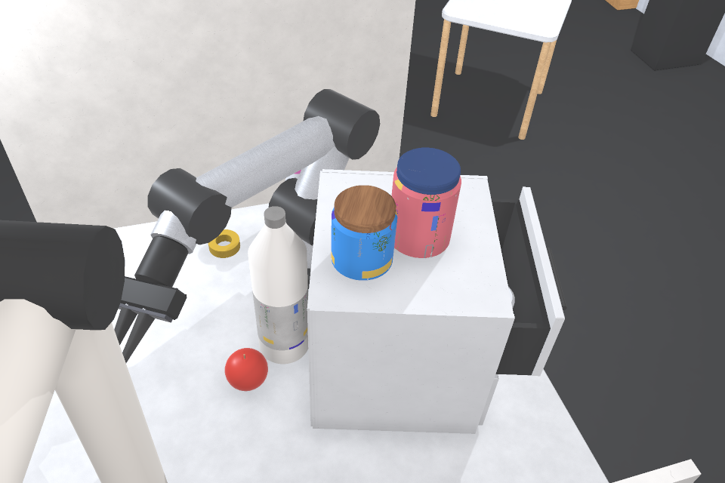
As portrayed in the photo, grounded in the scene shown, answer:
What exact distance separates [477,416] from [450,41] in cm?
255.9

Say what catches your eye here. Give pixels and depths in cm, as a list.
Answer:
- jar [425,201]: 79.0 cm

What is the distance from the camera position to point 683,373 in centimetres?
184.7

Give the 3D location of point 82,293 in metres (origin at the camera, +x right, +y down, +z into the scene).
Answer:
(-0.190, 0.035, 0.434)

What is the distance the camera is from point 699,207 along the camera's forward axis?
2.37 m

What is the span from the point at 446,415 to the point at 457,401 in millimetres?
42

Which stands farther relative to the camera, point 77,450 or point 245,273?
point 245,273

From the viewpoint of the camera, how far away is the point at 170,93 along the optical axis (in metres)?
1.39

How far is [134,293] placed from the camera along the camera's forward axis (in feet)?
3.18

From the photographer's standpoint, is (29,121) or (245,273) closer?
(245,273)

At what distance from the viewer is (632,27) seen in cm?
338.0

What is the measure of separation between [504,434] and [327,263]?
1.382ft

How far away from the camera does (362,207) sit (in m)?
0.79

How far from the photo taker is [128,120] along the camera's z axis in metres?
1.41

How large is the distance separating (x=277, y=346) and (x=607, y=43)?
9.341ft

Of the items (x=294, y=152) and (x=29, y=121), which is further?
(x=29, y=121)

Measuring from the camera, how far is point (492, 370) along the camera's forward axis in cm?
88.8

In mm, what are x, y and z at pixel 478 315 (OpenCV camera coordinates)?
(146, 94, 804)
